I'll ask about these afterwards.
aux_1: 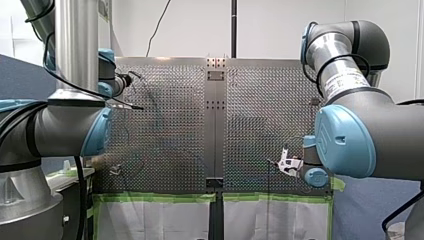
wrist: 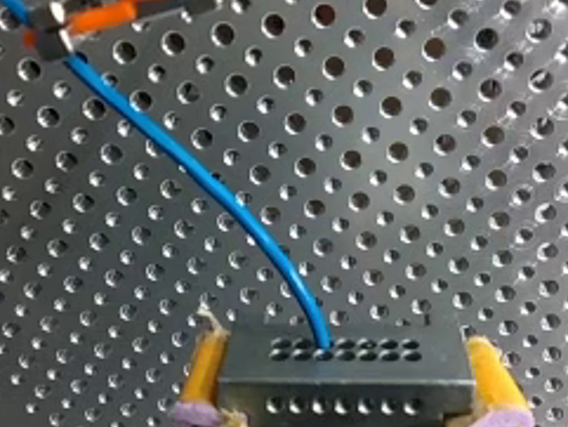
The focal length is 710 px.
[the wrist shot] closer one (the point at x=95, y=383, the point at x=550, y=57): the point at x=550, y=57
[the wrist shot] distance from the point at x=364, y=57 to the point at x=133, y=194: 4.7 inches
